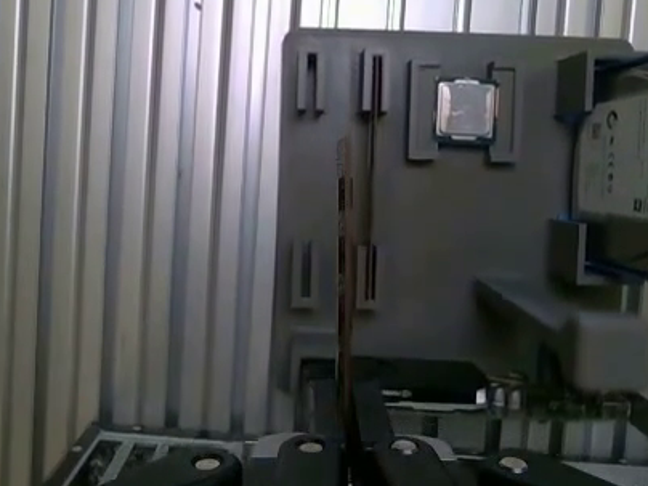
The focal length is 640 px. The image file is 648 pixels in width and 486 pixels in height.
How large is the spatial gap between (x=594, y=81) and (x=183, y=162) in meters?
0.234

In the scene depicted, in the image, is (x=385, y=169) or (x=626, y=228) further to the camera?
(x=385, y=169)

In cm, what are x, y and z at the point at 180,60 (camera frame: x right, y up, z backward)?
(-8.4, 10.7, -36.1)

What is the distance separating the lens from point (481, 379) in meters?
0.325

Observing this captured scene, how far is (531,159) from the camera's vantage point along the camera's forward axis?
0.373 meters

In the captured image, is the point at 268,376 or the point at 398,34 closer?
the point at 398,34

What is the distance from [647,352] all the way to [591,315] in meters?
0.024

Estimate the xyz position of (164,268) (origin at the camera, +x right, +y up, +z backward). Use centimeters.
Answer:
(-9.5, -1.5, -37.5)

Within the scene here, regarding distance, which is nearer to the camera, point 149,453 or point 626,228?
point 626,228

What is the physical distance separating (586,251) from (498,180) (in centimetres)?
6.2

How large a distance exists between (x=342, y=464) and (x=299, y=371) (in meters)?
0.241

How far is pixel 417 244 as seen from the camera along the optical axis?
0.375 metres

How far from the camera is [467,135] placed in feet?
1.177

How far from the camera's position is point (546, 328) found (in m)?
0.277

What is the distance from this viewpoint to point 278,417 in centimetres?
39.1

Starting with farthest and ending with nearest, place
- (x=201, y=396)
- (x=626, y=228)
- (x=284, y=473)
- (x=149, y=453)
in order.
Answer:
(x=201, y=396), (x=149, y=453), (x=626, y=228), (x=284, y=473)

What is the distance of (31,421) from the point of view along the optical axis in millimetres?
382

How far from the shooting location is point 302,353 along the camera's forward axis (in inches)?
14.25

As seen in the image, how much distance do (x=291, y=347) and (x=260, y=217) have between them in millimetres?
79

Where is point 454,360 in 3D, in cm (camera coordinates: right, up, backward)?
(7.7, -6.9, -38.5)

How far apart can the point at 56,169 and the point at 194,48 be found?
0.108m

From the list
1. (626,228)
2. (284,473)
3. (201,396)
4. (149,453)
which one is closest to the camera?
(284,473)

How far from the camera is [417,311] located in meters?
0.380
